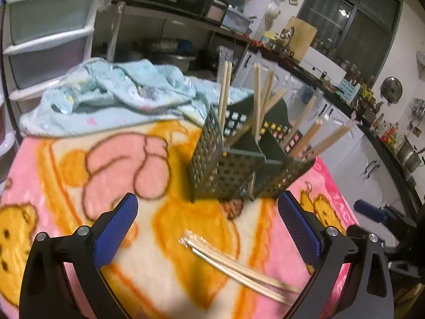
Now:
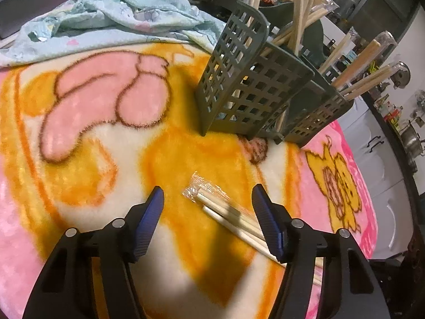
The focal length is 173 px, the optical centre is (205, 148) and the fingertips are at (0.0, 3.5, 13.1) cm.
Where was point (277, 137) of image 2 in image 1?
[250, 197]
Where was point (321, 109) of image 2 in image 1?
[284, 172]
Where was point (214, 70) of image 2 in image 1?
[197, 158]
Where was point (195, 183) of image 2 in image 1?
[186, 235]
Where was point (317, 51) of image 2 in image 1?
[284, 121]
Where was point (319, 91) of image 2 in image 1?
[276, 164]
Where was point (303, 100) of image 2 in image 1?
[265, 172]
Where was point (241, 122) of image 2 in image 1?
[219, 191]
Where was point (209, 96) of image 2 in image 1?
[195, 175]
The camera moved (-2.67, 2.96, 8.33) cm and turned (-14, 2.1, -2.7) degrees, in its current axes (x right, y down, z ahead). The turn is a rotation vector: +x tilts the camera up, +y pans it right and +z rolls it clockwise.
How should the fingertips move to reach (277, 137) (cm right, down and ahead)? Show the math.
Same point in image 1: (250, 197)
Lens distortion: small
With the camera's turn undone = (250, 197) rotated by (14, -2.1, 2.7) degrees = (240, 155)
Disparity in x = 240 - 277 = -37 px
Pixels from centre = 240 - 205 = 35 px
Depth = (focal length * move right - pixels from centre * move ahead) / disparity = (173 * (-2.67) - 35 * 8.33) / (-37) = (-461.91 - 291.55) / (-37) = -753.46 / (-37) = 20.4 cm
Right of the camera: about 9.1 cm
Down from the camera: about -1.3 cm
Offset = (right, down, depth) - fingertips = (9.1, -1.3, 20.4) - (0.0, 3.5, 13.1) = (9.1, -4.8, 7.3) cm
Would the fingertips close on that exact spot? no
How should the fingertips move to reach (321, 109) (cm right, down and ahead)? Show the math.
Same point in image 1: (284, 172)
Lens distortion: too large to triangulate
Depth by eye: about 17.0 cm
Right of the camera: about 14.0 cm
Down from the camera: about -4.7 cm
Offset = (right, down, depth) - fingertips = (14.0, -4.7, 17.0) - (0.0, 3.5, 13.1) = (14.0, -8.2, 3.9) cm
Would the fingertips close on that exact spot? no
